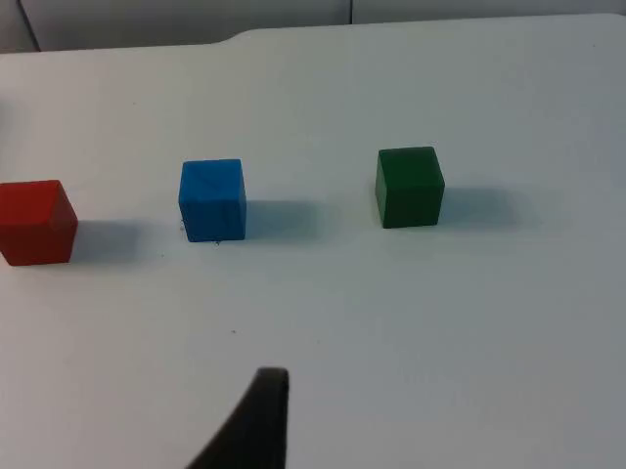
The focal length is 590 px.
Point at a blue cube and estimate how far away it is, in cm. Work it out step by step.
Pixel: (212, 200)
Edges: (212, 160), (212, 240)
Apparent span = 240 - 160 = 80 px
Physical span: about 6.9 cm
Distance = focal length * physical span / apparent span = 590 * 6.9 / 80 = 50.9 cm
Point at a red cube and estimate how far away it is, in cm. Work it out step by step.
Pixel: (36, 221)
Edges: (35, 181), (40, 263)
Apparent span = sqrt((40 - 35)^2 + (263 - 181)^2) = 82 px
Physical span: about 6.9 cm
Distance = focal length * physical span / apparent span = 590 * 6.9 / 82 = 49.6 cm
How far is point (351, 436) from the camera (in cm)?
40.1
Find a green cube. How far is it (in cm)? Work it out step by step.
Pixel: (410, 187)
Edges: (407, 148), (412, 226)
Apparent span = sqrt((412 - 407)^2 + (226 - 148)^2) = 78 px
Physical span: about 6.8 cm
Distance = focal length * physical span / apparent span = 590 * 6.8 / 78 = 51.4 cm
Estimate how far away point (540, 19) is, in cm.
74.7
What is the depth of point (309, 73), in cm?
68.3
